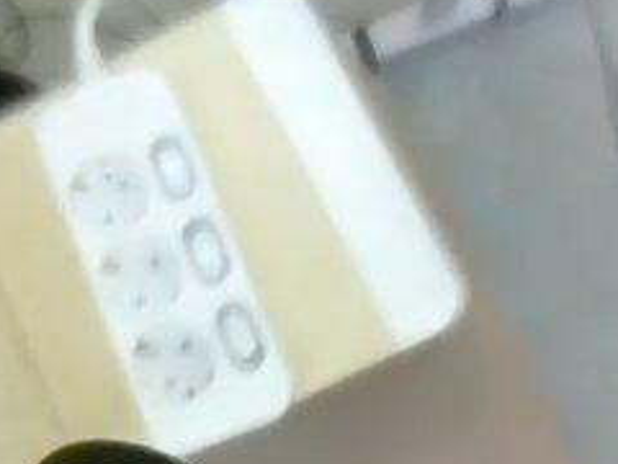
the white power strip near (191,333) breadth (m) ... 0.070
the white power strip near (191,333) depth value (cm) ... 41.6
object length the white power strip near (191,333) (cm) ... 18.1
